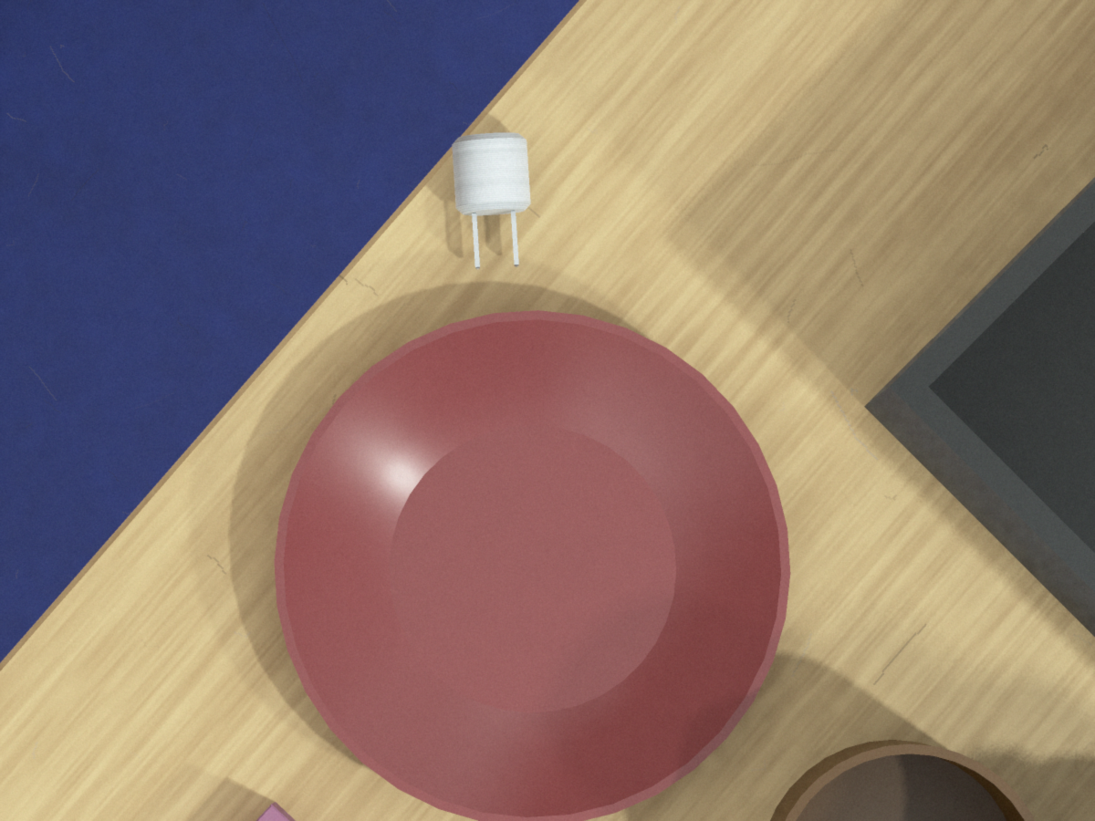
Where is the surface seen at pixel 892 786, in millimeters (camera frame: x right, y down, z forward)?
(112, 123, 1600)

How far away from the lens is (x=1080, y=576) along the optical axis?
1487 millimetres

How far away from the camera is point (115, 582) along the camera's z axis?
1607 millimetres

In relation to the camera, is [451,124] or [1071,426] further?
[451,124]

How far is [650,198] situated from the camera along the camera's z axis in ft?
5.293

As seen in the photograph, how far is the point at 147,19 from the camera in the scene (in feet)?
8.131

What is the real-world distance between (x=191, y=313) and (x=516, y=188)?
2.942 ft

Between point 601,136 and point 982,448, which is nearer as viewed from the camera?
point 982,448

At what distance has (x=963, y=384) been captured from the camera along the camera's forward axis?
1607 mm

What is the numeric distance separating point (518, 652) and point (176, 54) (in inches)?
36.62

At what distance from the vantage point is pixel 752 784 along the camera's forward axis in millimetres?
1604

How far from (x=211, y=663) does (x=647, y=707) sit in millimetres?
143

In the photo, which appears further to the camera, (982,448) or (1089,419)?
(1089,419)

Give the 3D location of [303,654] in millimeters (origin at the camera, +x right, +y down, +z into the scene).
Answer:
(-79, 79, 1582)

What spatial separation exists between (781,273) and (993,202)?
73mm

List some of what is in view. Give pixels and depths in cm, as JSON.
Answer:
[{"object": "plug", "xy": [491, 179], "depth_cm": 158.8}]

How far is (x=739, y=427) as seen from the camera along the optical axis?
5.199ft

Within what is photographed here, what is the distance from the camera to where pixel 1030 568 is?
1595 mm
